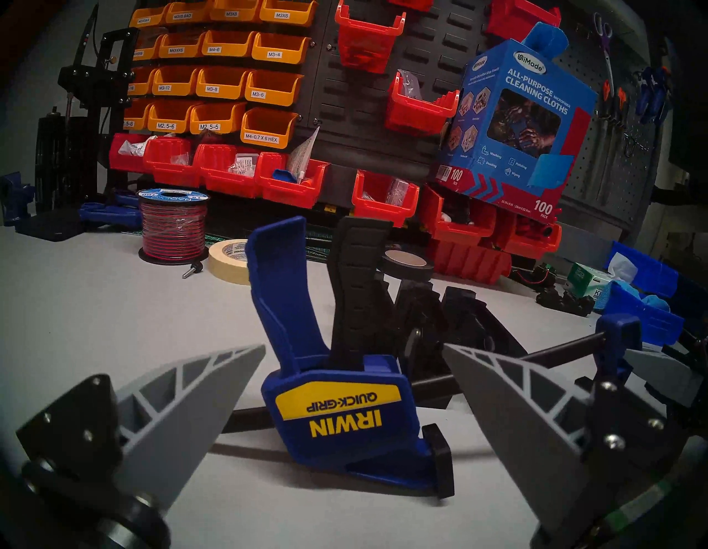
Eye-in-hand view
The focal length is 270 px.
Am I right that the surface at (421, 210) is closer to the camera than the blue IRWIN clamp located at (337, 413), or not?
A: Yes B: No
B
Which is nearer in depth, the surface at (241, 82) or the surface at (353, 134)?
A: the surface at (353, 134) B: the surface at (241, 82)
B
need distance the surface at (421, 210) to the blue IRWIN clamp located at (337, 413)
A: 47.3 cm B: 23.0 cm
A
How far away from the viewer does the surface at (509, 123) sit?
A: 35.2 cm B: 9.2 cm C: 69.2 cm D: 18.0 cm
A
